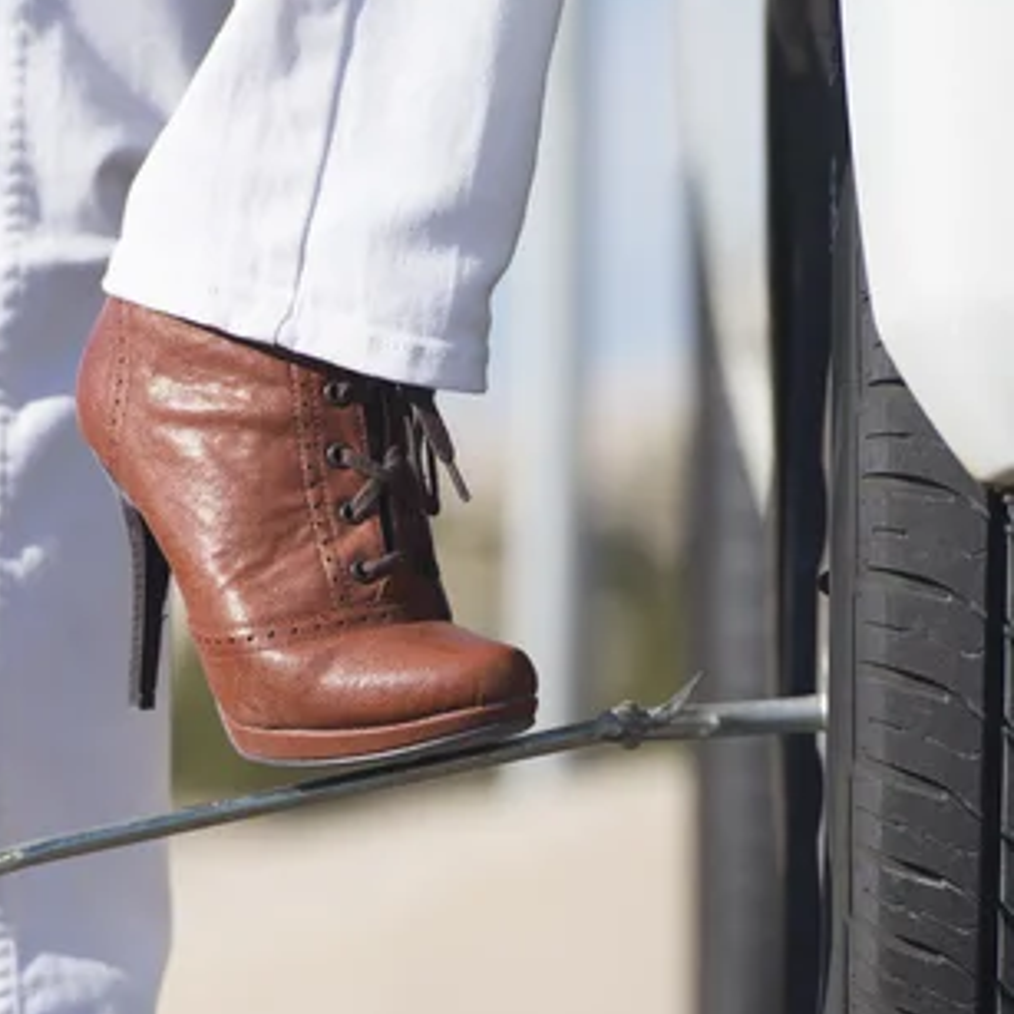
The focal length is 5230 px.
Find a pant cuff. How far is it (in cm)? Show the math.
Pixel: (302, 328)
Opposite edges: (107, 275), (483, 378)
Apparent span = √((483 − 107)² + (378 − 275)²) = 390 px
Actual span ≈ 16.3 cm
Depth = focal length × actual span / apparent span = 5230 × 16.3 / 390 = 218.6 cm
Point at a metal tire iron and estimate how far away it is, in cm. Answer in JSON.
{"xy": [401, 771], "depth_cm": 220.8}
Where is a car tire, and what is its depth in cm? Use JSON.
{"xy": [734, 843], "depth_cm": 370.3}
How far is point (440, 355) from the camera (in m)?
2.172
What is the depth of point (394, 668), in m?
2.177
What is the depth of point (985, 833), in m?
2.126
